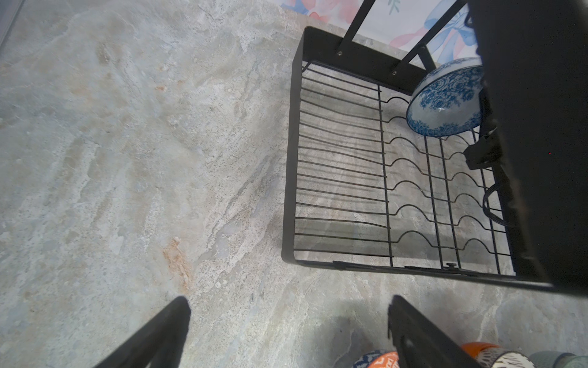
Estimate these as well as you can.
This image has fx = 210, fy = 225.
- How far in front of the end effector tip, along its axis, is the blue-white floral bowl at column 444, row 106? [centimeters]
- ~26.5 centimeters
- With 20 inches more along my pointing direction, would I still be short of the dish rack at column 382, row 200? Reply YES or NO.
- NO
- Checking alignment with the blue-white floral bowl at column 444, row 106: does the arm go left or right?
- right
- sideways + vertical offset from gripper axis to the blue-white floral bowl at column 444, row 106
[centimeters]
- 23.8 centimeters right, then 5.1 centimeters up
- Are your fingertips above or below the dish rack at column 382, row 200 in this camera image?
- below
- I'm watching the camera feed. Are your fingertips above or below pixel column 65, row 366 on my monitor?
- above
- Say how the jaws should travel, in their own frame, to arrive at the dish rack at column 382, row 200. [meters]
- 0.150 meters right, then 0.073 meters down, then 0.217 meters forward
